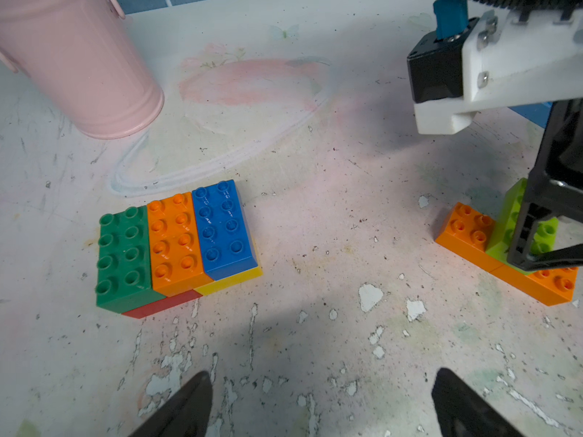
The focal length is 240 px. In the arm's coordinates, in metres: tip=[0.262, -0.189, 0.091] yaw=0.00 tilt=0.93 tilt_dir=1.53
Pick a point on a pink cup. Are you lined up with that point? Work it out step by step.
Pink cup: pixel (65, 40)
Spot straight below the gripper: (317, 368)
Offset right in the picture ≈ -0.194 m
Offset up in the picture ≈ 0.210 m
Picture right, in the arm's axes = (cos(yaw), sin(yaw)) = (cos(0.00), sin(0.00)) = (1.000, 0.000)
Picture up, in the arm's axes = (-sin(yaw), cos(yaw)) = (0.000, 1.000)
Move = offset right × picture right + offset up × picture up = -0.194 × (1.000, 0.000) + 0.210 × (0.000, 1.000) = (-0.194, 0.210) m
Target = tip + move = (0.262, -0.189) + (-0.194, 0.210) = (0.068, 0.021) m
Distance to move = √((-0.194)² + 0.210²) = 0.286 m
Lined up (within 0.02 m)? 0.286 ≥ 0.02, so no
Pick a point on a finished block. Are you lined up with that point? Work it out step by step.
Finished block: pixel (125, 292)
Spot straight below the gripper: (317, 368)
Offset right in the picture ≈ -0.120 m
Offset up in the picture ≈ 0.040 m
Picture right, in the arm's axes = (cos(yaw), sin(yaw)) = (cos(0.00), sin(0.00)) = (1.000, 0.000)
Picture up, in the arm's axes = (-sin(yaw), cos(yaw)) = (0.000, 1.000)
Move = offset right × picture right + offset up × picture up = -0.120 × (1.000, 0.000) + 0.040 × (0.000, 1.000) = (-0.120, 0.040) m
Target = tip + move = (0.262, -0.189) + (-0.120, 0.040) = (0.142, -0.149) m
Distance to move = √((-0.120)² + 0.040²) = 0.126 m
Lined up (within 0.02 m)? 0.126 ≥ 0.02, so no
